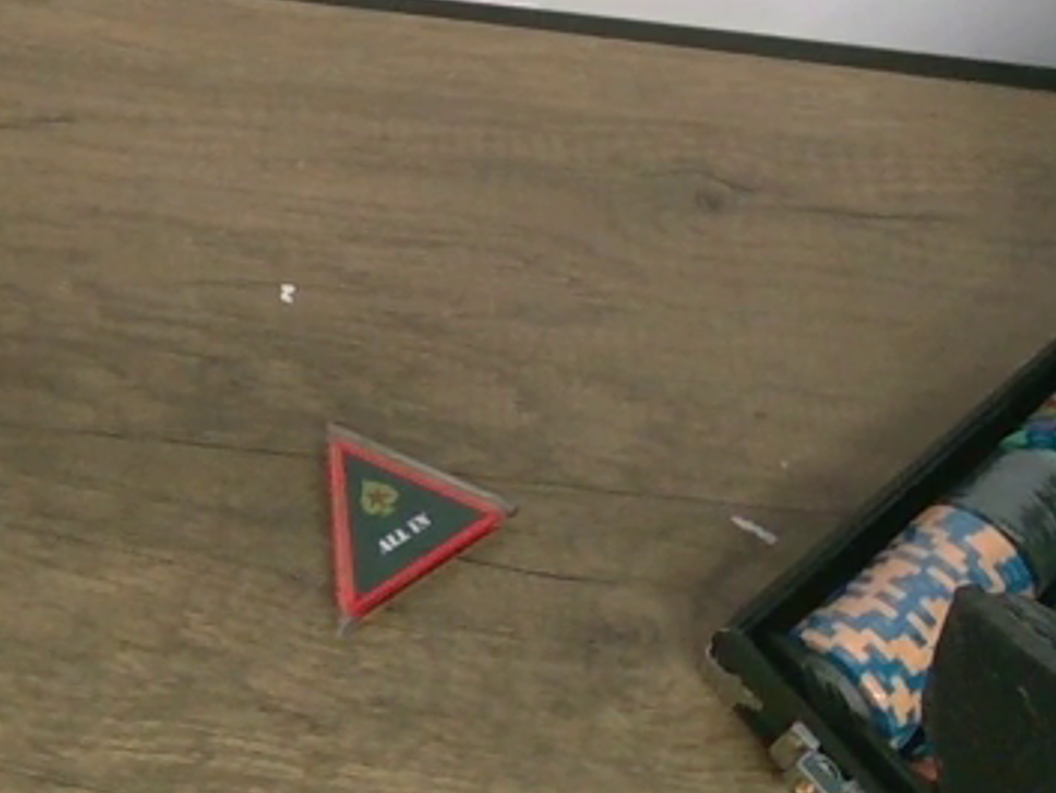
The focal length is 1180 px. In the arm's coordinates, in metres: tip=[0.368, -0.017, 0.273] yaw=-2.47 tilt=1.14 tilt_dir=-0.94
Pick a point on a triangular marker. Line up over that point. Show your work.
Triangular marker: at (408, 516)
Spot straight below the gripper: below the picture
Gap right in the picture ≈ 0.023 m
Gap up in the picture ≈ 0.144 m
Picture right, in the arm's axes = (cos(yaw), sin(yaw)) = (cos(-2.47), sin(-2.47)) = (-0.783, -0.622)
Picture up, in the arm's axes = (-sin(yaw), cos(yaw)) = (0.622, -0.783)
Move = gap right · picture right + gap up · picture up = 0.023 · (-0.783, -0.622) + 0.144 · (0.622, -0.783) = (0.072, -0.127) m
New position = tip + move = (0.368, -0.017) + (0.072, -0.127) = (0.440, -0.144) m
Length of the move = √(0.072² + (-0.127)²) = 0.146 m
Lined up before moving (within 0.02 m)? 0.146 ≥ 0.02, so no
